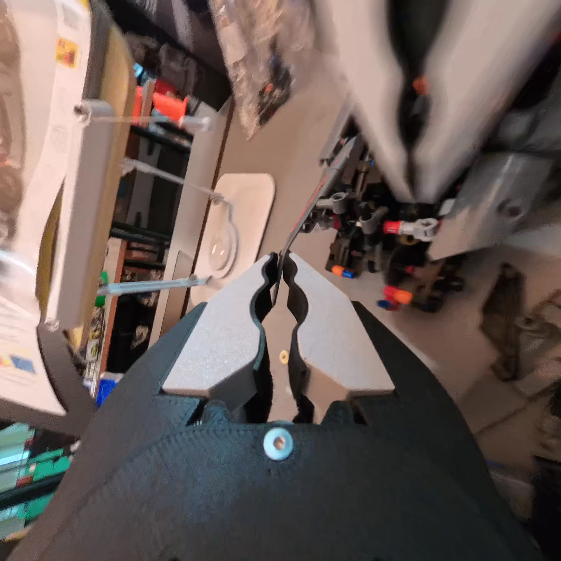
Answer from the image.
Let me know the depth of the spot at pixel <220, 524>.
Roughly 39 mm.
depth of the spot at pixel <94, 56>
Roughly 174 mm.
depth of the spot at pixel <138, 311>
Roughly 1928 mm.
What's the distance to the spot at pixel <10, 351> from the camera position?
Roughly 266 mm.
Is the separation between the holder at <45, 182> and the camera under 300 mm?
Yes.
How far is the holder at <45, 182> away from the spot at pixel <115, 212>?
Roughly 1049 mm.
Which is nearer to us in this shot, the spot at pixel <30, 15> or the lego car assembly at <394, 242>?
The lego car assembly at <394, 242>.
